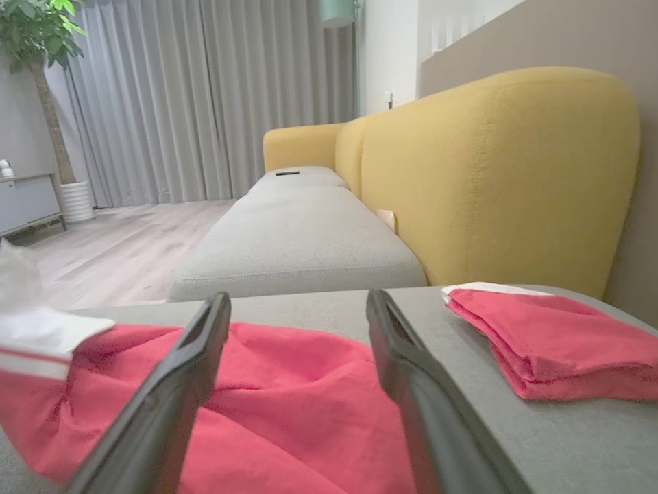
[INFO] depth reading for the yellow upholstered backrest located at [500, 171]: 59 cm
